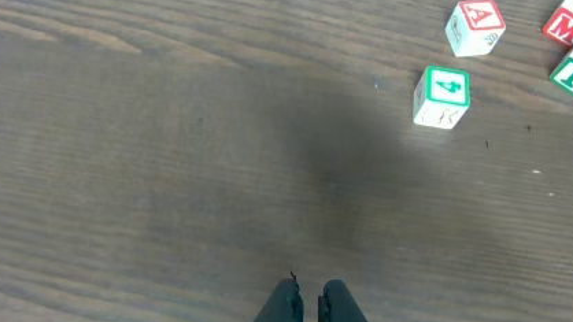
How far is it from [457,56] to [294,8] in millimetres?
135

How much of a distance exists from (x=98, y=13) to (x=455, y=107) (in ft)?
0.896

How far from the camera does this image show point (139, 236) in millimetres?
272

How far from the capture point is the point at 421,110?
298mm

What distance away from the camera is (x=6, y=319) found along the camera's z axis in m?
0.251

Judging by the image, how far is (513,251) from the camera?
0.277 m

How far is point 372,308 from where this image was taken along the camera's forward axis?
260 millimetres

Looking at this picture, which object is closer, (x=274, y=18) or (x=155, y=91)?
(x=155, y=91)

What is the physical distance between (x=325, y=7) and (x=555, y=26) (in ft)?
0.618

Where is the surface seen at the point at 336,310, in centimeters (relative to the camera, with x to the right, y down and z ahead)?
(0.9, 2.6, 7.8)

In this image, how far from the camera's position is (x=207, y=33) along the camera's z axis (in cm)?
34.0

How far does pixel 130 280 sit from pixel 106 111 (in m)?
0.116

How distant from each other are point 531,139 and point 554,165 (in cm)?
2.4

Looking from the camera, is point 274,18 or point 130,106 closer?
point 130,106

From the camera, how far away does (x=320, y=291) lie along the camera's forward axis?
263 millimetres

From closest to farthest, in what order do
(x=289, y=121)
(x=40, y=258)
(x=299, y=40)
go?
(x=40, y=258) < (x=289, y=121) < (x=299, y=40)

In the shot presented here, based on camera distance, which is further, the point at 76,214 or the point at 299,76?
the point at 299,76

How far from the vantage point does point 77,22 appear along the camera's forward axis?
33.9 centimetres

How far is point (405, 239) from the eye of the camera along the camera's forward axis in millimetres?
278

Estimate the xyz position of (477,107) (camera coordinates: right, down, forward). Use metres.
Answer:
(0.143, -0.040, 0.322)

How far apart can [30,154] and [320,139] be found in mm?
187

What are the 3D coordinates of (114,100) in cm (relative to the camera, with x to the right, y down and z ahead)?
(-11.8, -4.2, 31.1)

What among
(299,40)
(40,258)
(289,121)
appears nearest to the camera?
(40,258)
